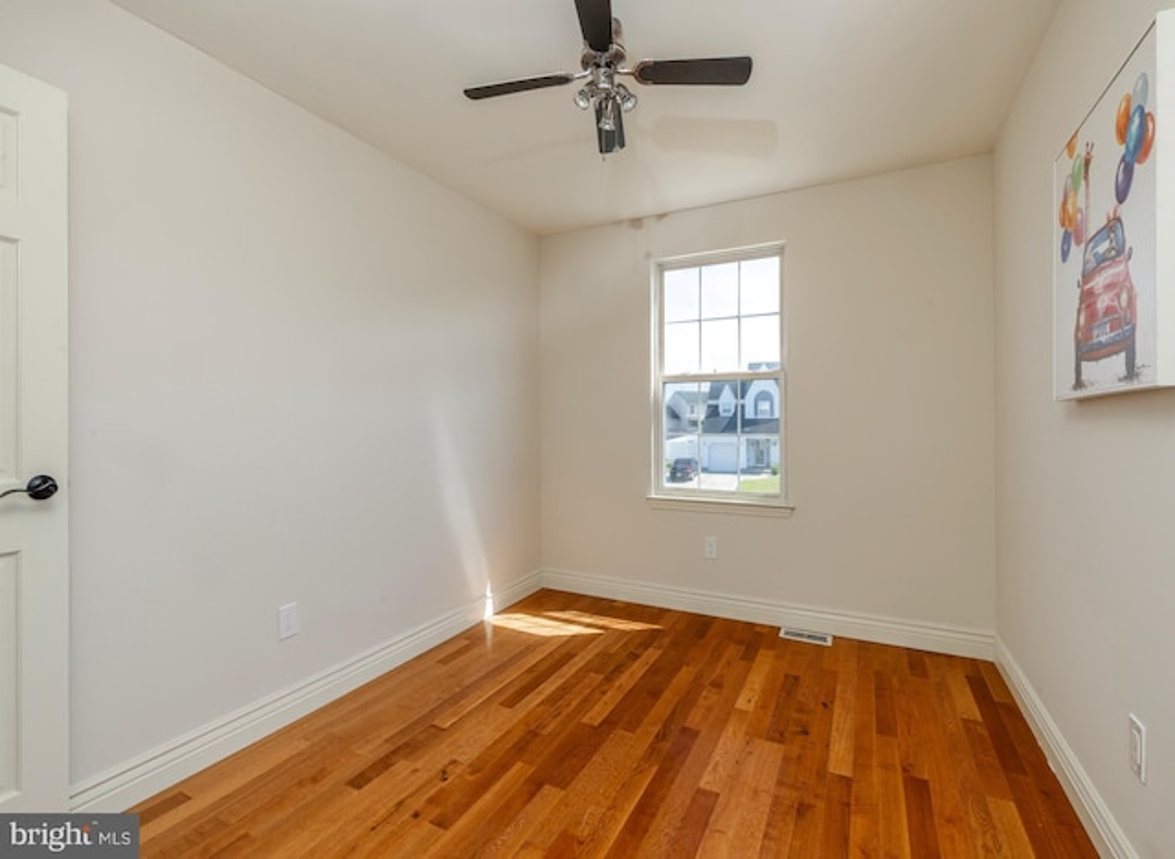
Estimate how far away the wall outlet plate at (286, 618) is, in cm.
220.1
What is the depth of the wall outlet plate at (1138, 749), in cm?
130.4
